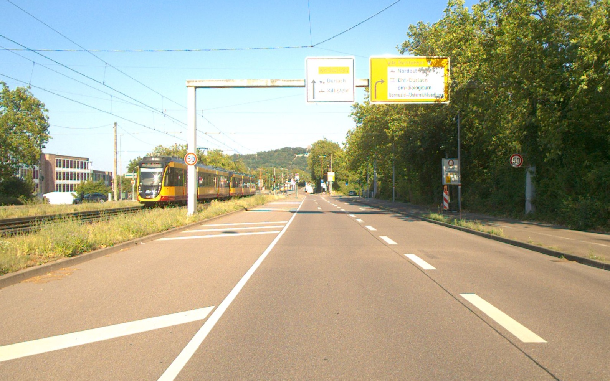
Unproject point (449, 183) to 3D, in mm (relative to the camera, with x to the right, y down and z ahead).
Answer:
(10886, -479, 46206)

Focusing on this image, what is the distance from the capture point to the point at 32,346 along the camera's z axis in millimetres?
6018

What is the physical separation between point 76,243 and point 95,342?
23.2ft

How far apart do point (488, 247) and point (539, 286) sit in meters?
6.91

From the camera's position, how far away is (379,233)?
21.8 m

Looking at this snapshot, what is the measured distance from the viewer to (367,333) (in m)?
6.62

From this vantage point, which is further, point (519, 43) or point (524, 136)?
point (524, 136)

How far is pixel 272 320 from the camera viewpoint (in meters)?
7.21

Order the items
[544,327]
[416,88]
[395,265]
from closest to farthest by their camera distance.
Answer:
[544,327] → [395,265] → [416,88]

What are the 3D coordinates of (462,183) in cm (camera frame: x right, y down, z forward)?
(1112, -46, 4326)

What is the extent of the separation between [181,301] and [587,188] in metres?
20.4

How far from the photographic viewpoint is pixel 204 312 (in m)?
7.62

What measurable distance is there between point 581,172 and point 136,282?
20419 millimetres

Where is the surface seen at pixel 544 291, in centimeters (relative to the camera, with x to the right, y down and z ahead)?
(368, 148, 937)

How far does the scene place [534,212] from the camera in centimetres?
2741

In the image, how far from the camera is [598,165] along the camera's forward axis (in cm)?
2582

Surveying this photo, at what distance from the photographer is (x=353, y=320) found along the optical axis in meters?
7.14

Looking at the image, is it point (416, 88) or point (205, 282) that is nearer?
point (205, 282)

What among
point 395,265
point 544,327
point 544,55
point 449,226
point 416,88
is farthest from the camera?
point 416,88

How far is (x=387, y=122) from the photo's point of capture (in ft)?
178

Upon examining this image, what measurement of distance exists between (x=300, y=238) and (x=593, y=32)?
397 inches

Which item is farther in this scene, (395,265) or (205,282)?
(395,265)

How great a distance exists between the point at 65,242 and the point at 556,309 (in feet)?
29.2
